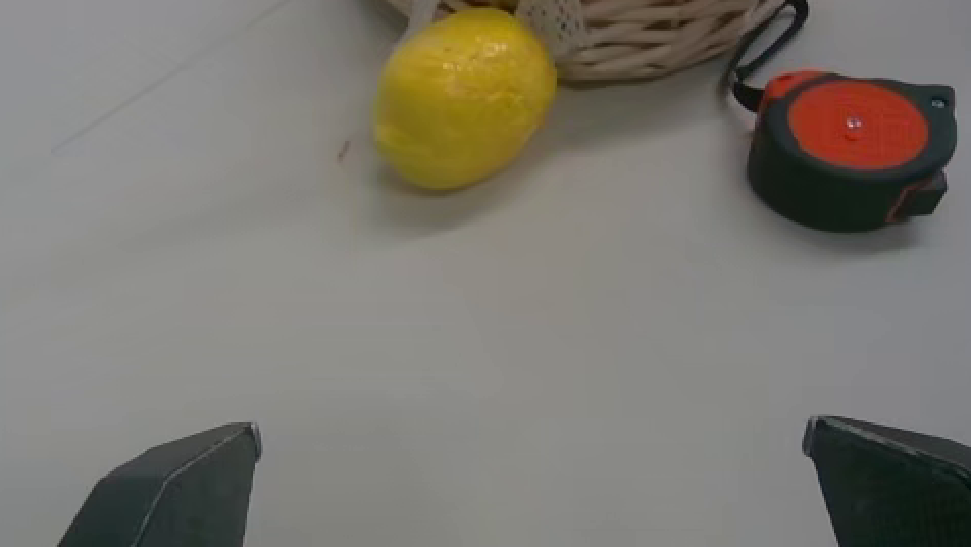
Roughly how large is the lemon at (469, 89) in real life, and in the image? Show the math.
Real size ≈ 6.8 cm
Endpoints: (391, 168), (529, 30)
Apparent size = √((529 − 391)² + (168 − 30)²) = 195 px
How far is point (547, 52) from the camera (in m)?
0.295
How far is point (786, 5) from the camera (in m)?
0.329
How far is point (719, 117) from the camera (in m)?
0.317
